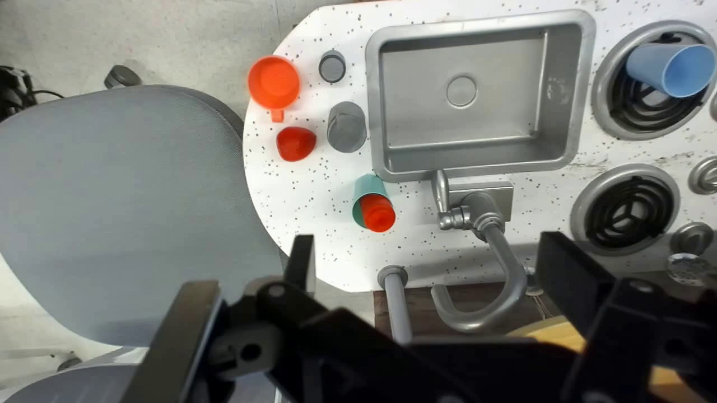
I'm curious how wide the orange cup @ (x=275, y=85) is.
[A] 8 mm
[B] 15 mm
[C] 55 mm
[D] 29 mm
C
Compute the depth of the curved faucet @ (x=476, y=216) in camera coordinates.
[A] 1011 mm
[B] 101 mm
[C] 217 mm
[D] 469 mm
D
How far does the camera sit from the orange cup @ (x=275, y=85)?
[A] 94 mm
[B] 439 mm
[C] 203 mm
[D] 44 mm
B
